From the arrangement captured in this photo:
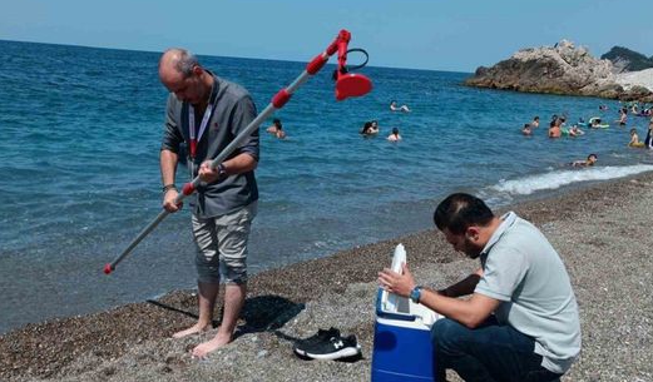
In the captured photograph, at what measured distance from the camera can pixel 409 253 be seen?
26.7ft

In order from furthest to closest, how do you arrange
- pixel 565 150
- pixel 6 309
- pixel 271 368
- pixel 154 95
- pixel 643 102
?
pixel 643 102 → pixel 154 95 → pixel 565 150 → pixel 6 309 → pixel 271 368

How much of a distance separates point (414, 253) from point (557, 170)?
37.8 ft

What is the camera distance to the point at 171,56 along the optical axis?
4231mm

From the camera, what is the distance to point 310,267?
7464 millimetres

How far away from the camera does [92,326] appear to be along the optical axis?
5.55 meters

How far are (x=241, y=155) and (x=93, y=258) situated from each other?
166 inches

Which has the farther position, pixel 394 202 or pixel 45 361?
pixel 394 202

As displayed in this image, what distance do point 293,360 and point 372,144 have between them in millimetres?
17123

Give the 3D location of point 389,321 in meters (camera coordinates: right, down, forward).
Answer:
(0.41, 0.85, 3.94)

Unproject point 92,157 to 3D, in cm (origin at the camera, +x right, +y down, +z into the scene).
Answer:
(-583, -84, 1457)

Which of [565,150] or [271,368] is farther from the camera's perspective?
[565,150]

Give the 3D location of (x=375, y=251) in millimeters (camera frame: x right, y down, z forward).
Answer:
(673, 832, 8329)

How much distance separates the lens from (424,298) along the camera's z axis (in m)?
3.50

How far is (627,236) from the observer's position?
885 cm

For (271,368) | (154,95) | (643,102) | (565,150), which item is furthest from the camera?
(643,102)

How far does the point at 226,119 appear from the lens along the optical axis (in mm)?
4442

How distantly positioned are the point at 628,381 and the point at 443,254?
378 centimetres

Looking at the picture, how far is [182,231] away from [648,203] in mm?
8856

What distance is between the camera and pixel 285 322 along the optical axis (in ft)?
18.2

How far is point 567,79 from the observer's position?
70.2 m

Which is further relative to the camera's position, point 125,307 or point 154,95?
point 154,95

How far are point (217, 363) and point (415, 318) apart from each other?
1.66m
